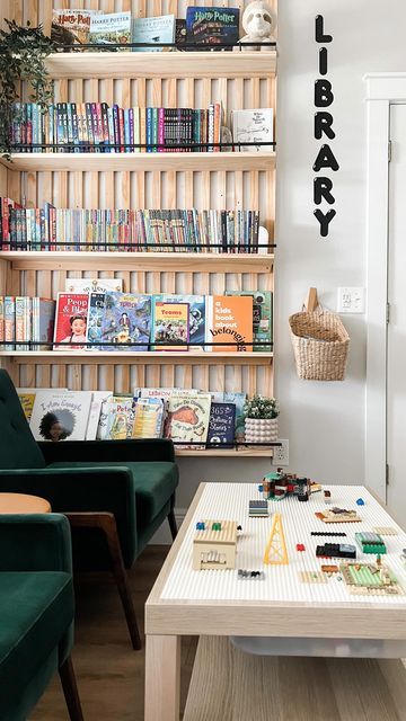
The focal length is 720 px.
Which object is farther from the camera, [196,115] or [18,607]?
[196,115]

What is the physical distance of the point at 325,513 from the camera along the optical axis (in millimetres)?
2266

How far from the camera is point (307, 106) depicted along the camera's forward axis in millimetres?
3549

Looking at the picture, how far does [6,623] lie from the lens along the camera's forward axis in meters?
1.39

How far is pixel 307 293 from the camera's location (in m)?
3.55

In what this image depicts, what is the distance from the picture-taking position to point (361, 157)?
3.54 metres

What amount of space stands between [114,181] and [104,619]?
2.12 m

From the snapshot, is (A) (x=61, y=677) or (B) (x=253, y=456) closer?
(A) (x=61, y=677)

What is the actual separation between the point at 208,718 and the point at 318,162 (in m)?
2.67

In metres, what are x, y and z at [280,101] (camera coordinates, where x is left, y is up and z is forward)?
(-0.38, 1.28, 3.54)

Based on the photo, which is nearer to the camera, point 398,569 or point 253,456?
point 398,569

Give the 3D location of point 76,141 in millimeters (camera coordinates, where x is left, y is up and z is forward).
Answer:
(610, 1055, 3443)

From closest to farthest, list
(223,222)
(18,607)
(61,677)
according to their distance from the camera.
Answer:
(18,607) < (61,677) < (223,222)

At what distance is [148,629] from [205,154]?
2.39 m

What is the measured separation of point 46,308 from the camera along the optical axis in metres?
3.49

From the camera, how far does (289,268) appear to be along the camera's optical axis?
3559mm

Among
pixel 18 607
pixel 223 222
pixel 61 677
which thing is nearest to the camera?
pixel 18 607

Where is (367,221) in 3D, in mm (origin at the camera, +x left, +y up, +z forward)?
(-807, 685, 3521)

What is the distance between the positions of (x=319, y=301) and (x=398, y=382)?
1.83ft

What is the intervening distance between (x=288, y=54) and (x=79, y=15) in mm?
1047

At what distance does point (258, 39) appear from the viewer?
3.38 meters

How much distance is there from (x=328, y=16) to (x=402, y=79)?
48cm

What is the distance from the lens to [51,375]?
3637 mm
